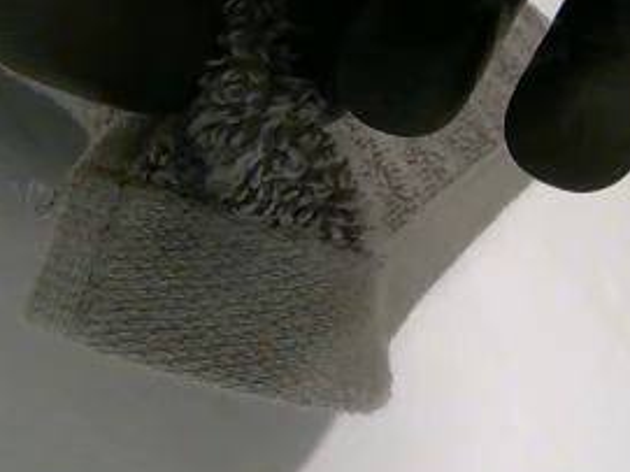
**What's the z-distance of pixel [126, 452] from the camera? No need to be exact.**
About 6 inches

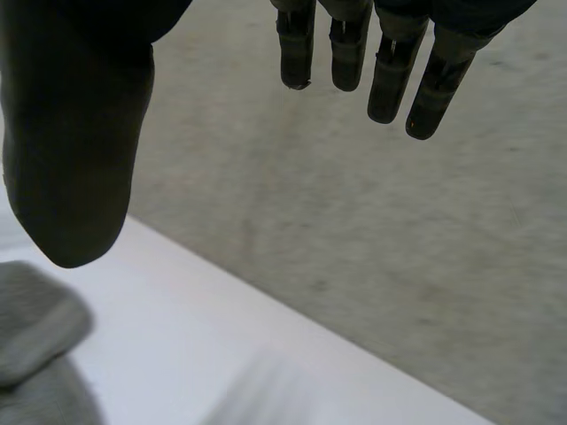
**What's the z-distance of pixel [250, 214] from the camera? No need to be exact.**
About 29 inches

